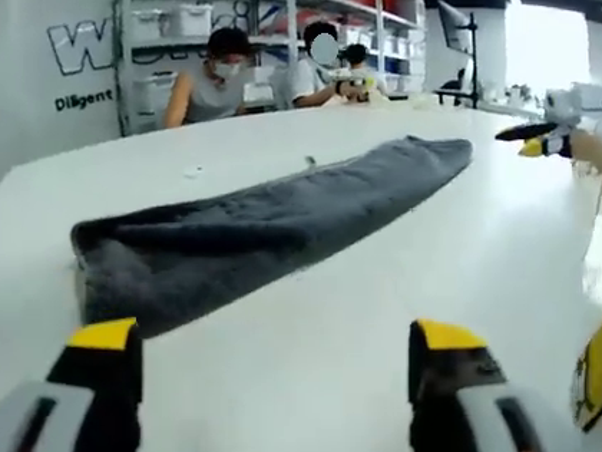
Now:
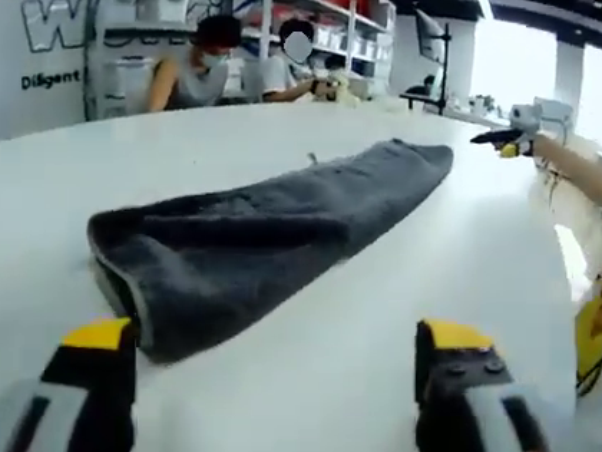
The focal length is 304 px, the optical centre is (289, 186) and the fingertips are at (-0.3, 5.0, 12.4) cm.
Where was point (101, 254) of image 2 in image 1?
[81, 258]
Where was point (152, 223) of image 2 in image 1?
[124, 231]
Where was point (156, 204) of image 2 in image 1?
[130, 214]
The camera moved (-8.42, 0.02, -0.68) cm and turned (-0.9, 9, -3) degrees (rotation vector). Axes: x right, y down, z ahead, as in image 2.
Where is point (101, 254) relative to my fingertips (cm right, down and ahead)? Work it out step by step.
In image 1: (81, 258)
Lens distortion: too large to triangulate
Depth by eye ≈ 19.6 cm
Right of the camera ≈ -14.4 cm
Down from the camera ≈ 5.2 cm
From the fingertips = (right, down, depth) - fingertips = (-14.4, 5.2, 19.6) - (-0.3, 5.0, 12.4) = (-14.1, 0.2, 7.2) cm
If I closed now, would that point be between the fingertips? no
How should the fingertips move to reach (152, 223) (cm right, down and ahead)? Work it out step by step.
In image 1: (124, 231)
Lens distortion: too large to triangulate
Depth by eye ≈ 24.6 cm
Right of the camera ≈ -12.0 cm
Down from the camera ≈ 3.2 cm
From the fingertips = (right, down, depth) - fingertips = (-12.0, 3.2, 24.6) - (-0.3, 5.0, 12.4) = (-11.7, -1.8, 12.2) cm
If I closed now, would that point be between the fingertips? no
